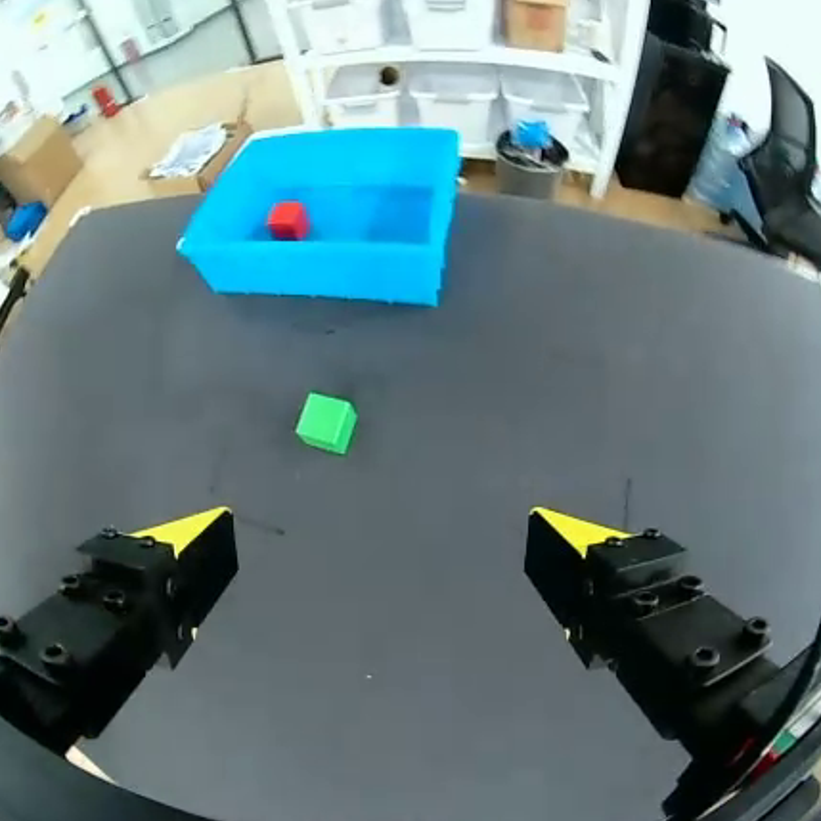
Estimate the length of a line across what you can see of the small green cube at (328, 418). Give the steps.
Physical size: about 3.3 cm
Edges: (319, 446), (335, 399)
Size in the image = sqrt((335 - 319)^2 + (446 - 399)^2) = 50 px
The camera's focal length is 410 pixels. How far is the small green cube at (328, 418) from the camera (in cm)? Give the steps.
Depth = focal length * physical size / size in the image = 410 * 3.3 / 50 = 27.1 cm
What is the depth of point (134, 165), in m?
1.873
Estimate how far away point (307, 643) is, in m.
0.221
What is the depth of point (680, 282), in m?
0.308
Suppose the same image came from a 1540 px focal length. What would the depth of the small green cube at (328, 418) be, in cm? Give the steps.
Depth = focal length * physical size / size in the image = 1540 * 3.3 / 50 = 101.6 cm
